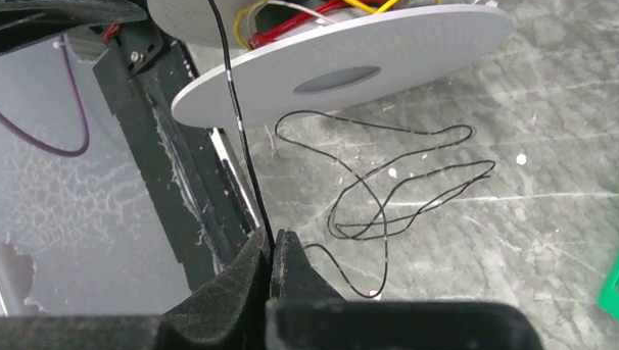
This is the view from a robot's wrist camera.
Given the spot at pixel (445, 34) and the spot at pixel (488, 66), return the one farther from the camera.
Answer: Of the spot at pixel (445, 34) and the spot at pixel (488, 66), the one farther from the camera is the spot at pixel (488, 66).
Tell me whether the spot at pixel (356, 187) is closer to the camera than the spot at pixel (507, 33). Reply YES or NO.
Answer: NO
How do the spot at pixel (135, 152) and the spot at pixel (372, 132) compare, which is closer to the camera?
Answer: Looking at the spot at pixel (135, 152) and the spot at pixel (372, 132), what sits nearer the lens is the spot at pixel (372, 132).
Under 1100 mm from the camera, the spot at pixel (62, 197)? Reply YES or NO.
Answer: YES
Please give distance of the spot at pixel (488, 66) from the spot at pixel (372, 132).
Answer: The actual distance between the spot at pixel (488, 66) and the spot at pixel (372, 132) is close to 100 mm.
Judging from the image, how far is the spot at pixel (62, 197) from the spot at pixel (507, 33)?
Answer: In the real scene, the spot at pixel (62, 197) and the spot at pixel (507, 33) are separated by 548 mm, point to point.
